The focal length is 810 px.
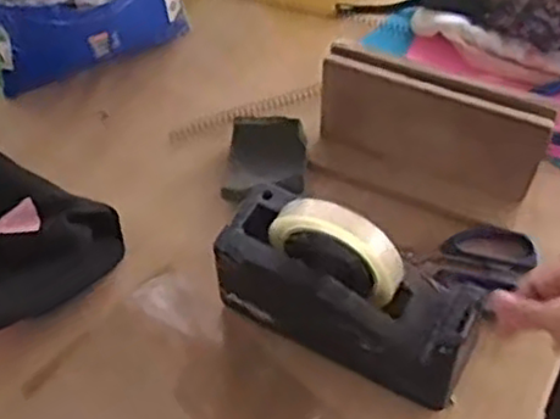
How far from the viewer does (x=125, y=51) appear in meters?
0.841

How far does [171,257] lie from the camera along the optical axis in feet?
2.441

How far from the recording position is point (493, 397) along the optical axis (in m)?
0.662

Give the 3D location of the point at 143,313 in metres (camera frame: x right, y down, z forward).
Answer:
(-0.126, 0.095, 0.730)

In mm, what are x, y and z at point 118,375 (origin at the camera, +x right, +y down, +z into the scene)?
(-146, 149, 718)

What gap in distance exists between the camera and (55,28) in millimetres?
780

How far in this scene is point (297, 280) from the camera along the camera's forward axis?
60.1cm

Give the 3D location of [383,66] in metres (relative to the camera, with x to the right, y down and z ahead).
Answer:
(0.088, -0.124, 0.710)

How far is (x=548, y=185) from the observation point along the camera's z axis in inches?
31.24

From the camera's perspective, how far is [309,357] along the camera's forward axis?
67.6 cm

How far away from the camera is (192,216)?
0.765 metres

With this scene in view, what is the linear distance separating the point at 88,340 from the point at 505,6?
0.547 meters

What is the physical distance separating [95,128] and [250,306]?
287 millimetres

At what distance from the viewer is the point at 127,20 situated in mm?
808
